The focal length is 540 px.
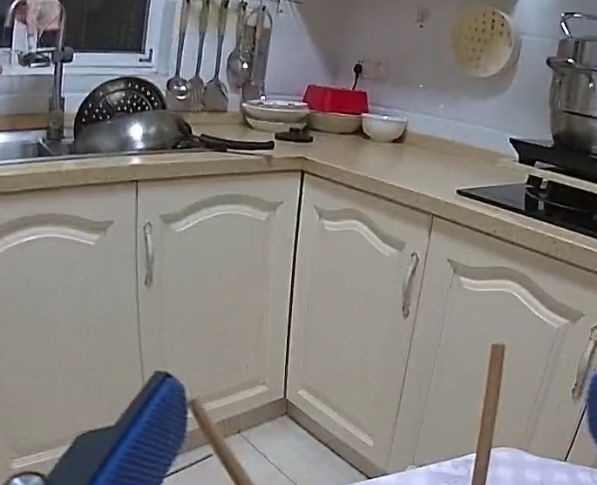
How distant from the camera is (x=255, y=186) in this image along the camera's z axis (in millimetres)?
1259

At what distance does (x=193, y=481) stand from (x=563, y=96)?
1271 millimetres

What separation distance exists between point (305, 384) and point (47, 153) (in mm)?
915

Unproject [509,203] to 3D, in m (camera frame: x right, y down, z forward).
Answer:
(0.417, -0.078, 1.007)

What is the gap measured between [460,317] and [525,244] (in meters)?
0.213

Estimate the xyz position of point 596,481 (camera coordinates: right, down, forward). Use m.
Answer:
(0.246, 0.210, 0.375)

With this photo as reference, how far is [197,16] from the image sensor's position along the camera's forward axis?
1.608 meters

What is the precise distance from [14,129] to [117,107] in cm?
35.3

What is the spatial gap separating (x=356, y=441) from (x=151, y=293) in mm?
638

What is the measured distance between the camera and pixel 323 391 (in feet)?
4.629

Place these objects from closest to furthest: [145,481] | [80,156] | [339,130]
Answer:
[145,481]
[80,156]
[339,130]

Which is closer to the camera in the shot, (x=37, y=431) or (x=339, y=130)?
(x=37, y=431)

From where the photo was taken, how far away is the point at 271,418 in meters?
1.534

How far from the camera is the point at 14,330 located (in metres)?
0.977

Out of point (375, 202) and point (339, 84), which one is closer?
point (375, 202)

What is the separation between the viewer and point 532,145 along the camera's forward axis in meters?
0.983

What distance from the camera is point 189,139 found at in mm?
1252

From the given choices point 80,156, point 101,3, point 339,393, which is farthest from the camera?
point 101,3

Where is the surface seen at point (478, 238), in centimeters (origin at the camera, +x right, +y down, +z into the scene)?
(33.2, -0.7, 95.4)

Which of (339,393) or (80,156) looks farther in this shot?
(339,393)

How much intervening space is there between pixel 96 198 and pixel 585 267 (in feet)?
2.998

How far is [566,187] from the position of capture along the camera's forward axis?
98.9 centimetres

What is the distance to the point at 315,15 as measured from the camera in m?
1.867
